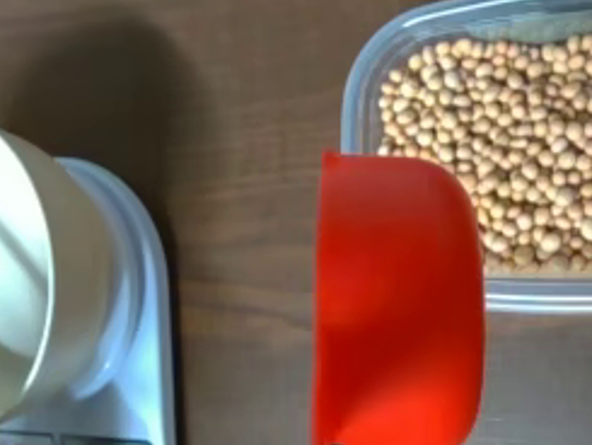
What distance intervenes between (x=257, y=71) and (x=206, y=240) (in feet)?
0.314

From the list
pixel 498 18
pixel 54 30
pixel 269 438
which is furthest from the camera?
pixel 54 30

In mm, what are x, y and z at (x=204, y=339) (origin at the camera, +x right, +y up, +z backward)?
(-51, -66, -438)

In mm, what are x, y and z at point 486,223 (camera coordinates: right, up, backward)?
(75, -1, -308)

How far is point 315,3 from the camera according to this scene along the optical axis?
0.418 meters

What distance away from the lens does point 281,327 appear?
416 millimetres

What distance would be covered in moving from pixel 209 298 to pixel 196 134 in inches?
3.62

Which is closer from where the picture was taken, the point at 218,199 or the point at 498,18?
the point at 498,18

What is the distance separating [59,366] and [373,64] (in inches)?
8.09

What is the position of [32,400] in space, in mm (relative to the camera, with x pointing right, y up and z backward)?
(-127, -86, -375)

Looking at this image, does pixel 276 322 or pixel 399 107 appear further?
pixel 276 322

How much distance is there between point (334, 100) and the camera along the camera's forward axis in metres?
0.409

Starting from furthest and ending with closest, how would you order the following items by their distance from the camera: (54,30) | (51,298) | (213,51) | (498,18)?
(54,30)
(213,51)
(51,298)
(498,18)

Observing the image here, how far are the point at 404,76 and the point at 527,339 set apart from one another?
134 mm

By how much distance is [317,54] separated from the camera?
41.5 cm

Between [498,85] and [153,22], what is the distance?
0.757 ft

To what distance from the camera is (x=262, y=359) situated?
1.379 feet

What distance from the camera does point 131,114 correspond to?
0.469 metres

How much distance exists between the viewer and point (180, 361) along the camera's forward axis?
1.457 ft

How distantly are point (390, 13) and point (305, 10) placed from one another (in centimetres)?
4.7

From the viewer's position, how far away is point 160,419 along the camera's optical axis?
0.424 m

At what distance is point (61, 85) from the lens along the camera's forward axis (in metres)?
0.495

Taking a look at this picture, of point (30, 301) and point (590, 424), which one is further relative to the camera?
point (30, 301)
